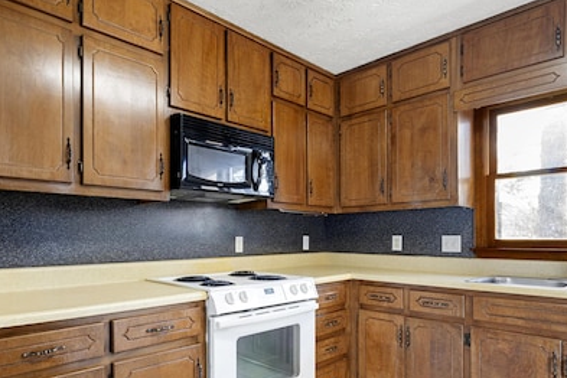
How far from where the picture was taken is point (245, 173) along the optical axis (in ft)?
7.86

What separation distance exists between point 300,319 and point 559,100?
212cm

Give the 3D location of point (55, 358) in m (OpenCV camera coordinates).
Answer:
(-0.84, 0.62, 1.21)

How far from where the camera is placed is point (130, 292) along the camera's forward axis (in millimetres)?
1689

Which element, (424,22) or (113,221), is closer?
(113,221)

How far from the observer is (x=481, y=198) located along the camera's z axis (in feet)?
9.70

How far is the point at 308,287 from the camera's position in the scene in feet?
7.61

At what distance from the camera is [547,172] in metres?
2.80

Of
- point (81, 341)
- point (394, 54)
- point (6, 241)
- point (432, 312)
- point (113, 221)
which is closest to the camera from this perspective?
point (81, 341)

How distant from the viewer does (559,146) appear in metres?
2.80

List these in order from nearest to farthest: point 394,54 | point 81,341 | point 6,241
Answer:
point 81,341 < point 6,241 < point 394,54

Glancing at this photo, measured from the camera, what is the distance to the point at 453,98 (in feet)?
9.27

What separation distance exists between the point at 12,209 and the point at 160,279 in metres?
0.88

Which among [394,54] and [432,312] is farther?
[394,54]

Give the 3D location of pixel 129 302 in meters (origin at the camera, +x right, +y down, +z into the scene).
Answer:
(-0.64, 0.47, 1.45)

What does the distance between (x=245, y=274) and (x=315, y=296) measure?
47cm

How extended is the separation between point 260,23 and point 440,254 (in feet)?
6.79

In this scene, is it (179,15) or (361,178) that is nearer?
(179,15)

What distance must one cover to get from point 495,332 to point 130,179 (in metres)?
2.14

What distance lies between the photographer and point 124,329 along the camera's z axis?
4.70ft

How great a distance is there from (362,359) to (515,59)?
82.6 inches

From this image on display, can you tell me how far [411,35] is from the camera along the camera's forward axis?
285 centimetres

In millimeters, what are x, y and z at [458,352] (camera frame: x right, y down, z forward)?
(997, 975, 2346)
